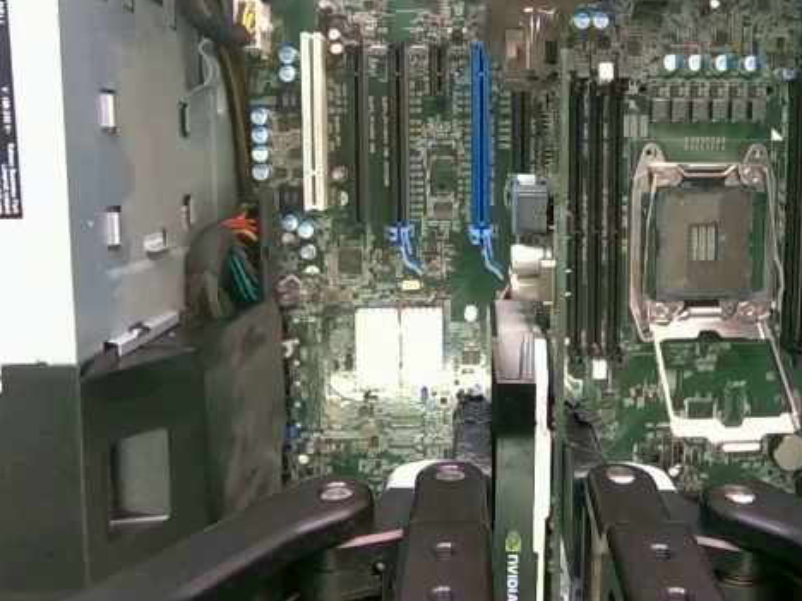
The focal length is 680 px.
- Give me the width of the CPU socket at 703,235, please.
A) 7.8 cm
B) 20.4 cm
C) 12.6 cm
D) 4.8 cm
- A)
